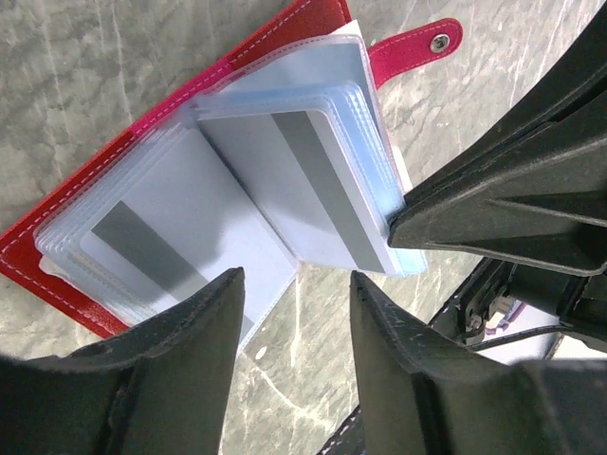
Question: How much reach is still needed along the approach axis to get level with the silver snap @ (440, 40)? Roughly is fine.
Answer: 13 centimeters

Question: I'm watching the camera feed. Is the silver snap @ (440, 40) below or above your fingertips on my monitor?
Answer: above

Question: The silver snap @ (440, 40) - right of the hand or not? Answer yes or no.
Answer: yes

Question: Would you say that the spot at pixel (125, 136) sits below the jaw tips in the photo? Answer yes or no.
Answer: no

